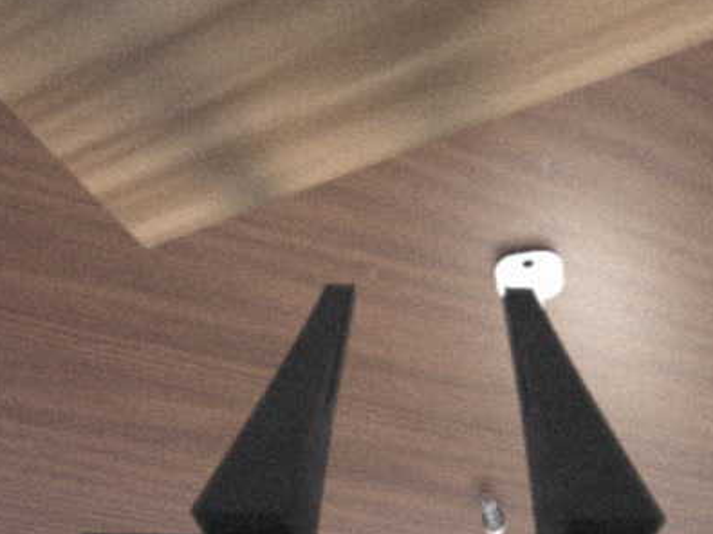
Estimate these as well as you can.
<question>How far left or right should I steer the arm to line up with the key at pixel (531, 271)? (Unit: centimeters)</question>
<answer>My estimate is 3.0 centimeters to the right.</answer>
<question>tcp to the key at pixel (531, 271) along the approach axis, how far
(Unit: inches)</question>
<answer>Estimated 1.0 inches.</answer>
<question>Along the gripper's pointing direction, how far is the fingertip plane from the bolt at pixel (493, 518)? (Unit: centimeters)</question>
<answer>Approximately 2.3 centimeters.</answer>
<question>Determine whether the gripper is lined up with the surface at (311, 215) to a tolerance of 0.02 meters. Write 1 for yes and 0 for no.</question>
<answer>0</answer>
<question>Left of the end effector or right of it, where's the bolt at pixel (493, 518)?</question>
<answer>Confirmed: right.</answer>
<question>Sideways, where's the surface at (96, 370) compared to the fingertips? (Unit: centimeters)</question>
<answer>12.2 centimeters to the left or so.</answer>
